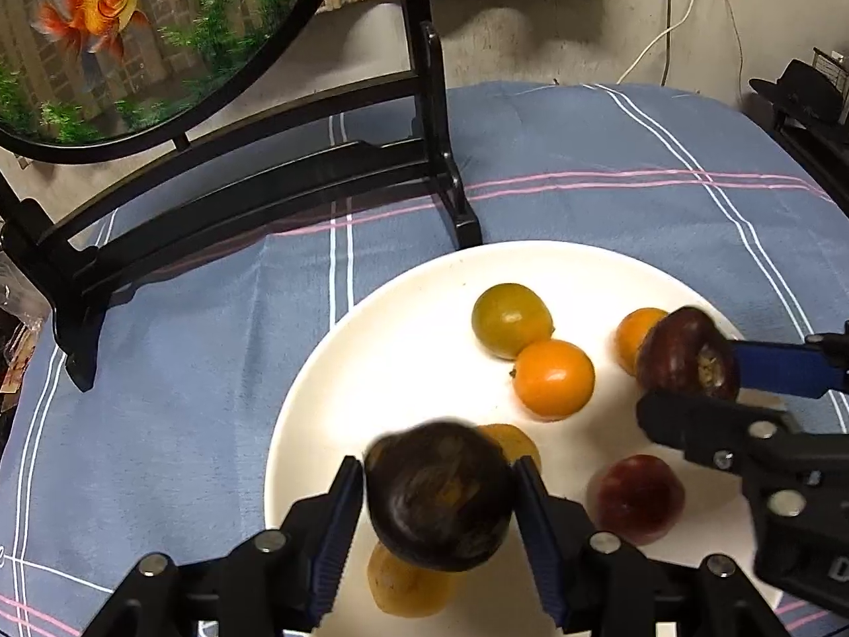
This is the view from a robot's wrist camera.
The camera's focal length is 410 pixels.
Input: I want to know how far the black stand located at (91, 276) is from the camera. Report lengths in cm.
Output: 25.8 centimetres
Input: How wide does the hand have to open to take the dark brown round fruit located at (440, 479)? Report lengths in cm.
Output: 4.0 centimetres
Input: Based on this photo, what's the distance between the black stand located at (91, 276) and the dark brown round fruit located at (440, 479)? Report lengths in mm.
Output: 357 millimetres
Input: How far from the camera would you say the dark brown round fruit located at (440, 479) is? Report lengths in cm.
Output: 10.3 centimetres
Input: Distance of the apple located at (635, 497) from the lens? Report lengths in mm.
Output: 139 millimetres
